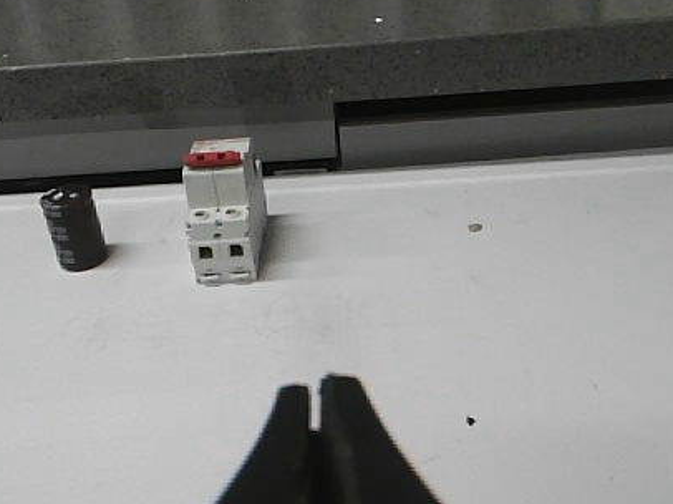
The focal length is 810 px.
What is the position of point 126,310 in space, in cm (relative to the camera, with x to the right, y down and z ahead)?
(-11.8, 3.3, 45.7)

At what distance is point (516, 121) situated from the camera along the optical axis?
0.560 m

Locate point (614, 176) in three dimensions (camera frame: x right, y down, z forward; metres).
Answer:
(0.181, -0.050, 0.539)

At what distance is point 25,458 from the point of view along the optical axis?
36.5 centimetres

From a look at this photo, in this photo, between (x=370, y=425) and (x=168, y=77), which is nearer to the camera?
(x=370, y=425)

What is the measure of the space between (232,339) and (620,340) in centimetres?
19.2

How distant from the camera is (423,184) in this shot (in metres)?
0.555

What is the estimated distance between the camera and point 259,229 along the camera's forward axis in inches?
19.25

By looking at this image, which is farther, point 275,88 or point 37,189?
point 37,189

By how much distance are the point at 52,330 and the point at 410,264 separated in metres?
0.203

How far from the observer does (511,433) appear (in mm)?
353

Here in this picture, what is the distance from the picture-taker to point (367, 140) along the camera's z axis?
1.873 ft

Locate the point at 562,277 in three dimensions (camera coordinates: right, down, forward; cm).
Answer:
(12.3, 1.4, 44.8)

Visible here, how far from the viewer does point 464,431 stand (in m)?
0.356

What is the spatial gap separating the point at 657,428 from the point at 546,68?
259mm

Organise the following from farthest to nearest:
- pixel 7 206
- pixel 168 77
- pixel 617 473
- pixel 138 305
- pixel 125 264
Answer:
pixel 7 206
pixel 168 77
pixel 125 264
pixel 138 305
pixel 617 473

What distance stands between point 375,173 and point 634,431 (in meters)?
0.280

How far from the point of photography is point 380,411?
0.371 m

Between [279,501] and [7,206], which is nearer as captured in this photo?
[279,501]

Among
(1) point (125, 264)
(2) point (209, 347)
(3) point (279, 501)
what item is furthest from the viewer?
(1) point (125, 264)

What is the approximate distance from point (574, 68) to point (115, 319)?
323 mm

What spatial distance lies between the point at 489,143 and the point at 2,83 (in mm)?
332

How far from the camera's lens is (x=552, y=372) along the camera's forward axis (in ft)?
1.258
